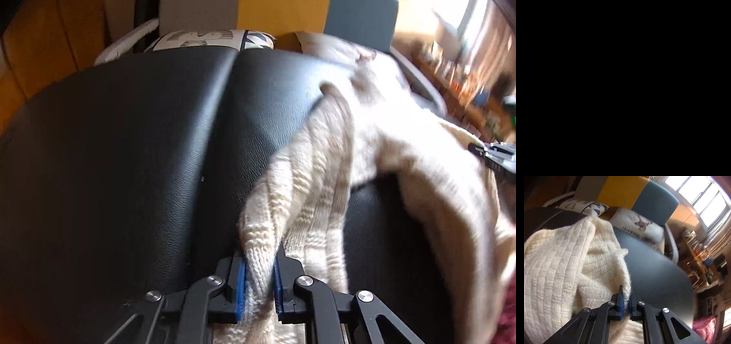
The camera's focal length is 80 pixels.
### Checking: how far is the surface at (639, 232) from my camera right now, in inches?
about 21.8 inches

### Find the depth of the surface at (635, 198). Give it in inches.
about 21.2 inches

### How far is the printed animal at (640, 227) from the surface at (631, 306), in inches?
about 23.3 inches

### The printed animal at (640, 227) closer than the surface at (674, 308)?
no

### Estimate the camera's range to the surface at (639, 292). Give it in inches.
about 8.2 inches

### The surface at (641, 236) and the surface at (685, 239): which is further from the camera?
the surface at (685, 239)

